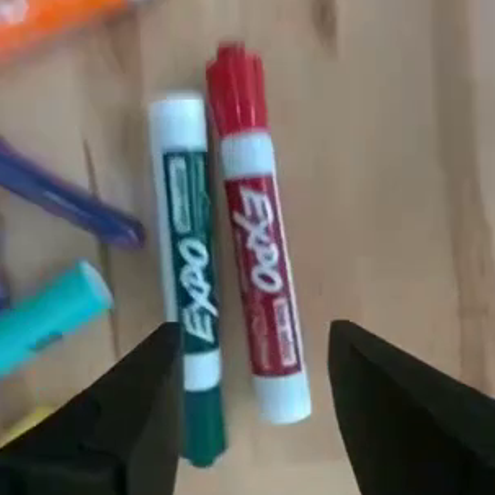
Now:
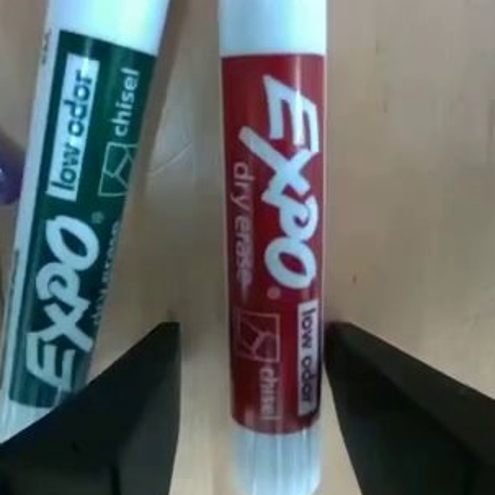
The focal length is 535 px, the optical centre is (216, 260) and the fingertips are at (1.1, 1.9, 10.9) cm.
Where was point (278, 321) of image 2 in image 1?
[263, 311]
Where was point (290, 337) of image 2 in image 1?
[271, 319]
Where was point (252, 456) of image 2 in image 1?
[262, 392]
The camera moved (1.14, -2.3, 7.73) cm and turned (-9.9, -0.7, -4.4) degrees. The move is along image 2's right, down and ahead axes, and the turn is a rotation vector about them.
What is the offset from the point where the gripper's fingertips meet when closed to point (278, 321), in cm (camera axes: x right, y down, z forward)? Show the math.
In image 1: (263, 311)
Lens distortion: small
Without the rotation = (263, 311) rotated by (9.9, 0.7, 4.4) degrees = (269, 222)
Shift in y = 222 - 321 = -99 px
Pixels from centre = 222 - 260 = -38 px
Depth = (focal length · move down - pixels from centre · move ahead) / shift = (535 · (-2.3) - (-38) · 7.73) / (-99) = (-1230.5 - (-293.74)) / (-99) = -936.76 / (-99) = 9.5 cm
Right of the camera = (x - centre x) · depth / focal length = (278 - 216) · 9.5 / 535 = 1.1 cm
Down from the camera = (y - centre y) · depth / focal length = (321 - 260) · 9.5 / 535 = 1.1 cm
Offset = (right, down, depth) - fingertips = (1.1, 1.1, 9.5) - (1.1, 1.9, 10.9) = (0.0, -0.8, -1.4) cm
Would closing now pinch that exact spot? maybe
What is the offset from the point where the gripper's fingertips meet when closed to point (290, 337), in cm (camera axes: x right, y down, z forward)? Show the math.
In image 1: (271, 319)
Lens distortion: small
Without the rotation = (271, 319) rotated by (9.9, 0.7, 4.4) degrees = (276, 231)
Shift in y = 231 - 337 = -106 px
Pixels from centre = 231 - 260 = -29 px
Depth = (focal length · move down - pixels from centre · move ahead) / shift = (535 · (-2.3) - (-29) · 7.73) / (-106) = (-1230.5 - (-224.17)) / (-106) = -1006.33 / (-106) = 9.5 cm
Right of the camera = (x - centre x) · depth / focal length = (290 - 216) · 9.5 / 535 = 1.3 cm
Down from the camera = (y - centre y) · depth / focal length = (337 - 260) · 9.5 / 535 = 1.4 cm
Offset = (right, down, depth) - fingertips = (1.3, 1.4, 9.5) - (1.1, 1.9, 10.9) = (0.2, -0.5, -1.4) cm
Would closing now pinch that exact spot? yes
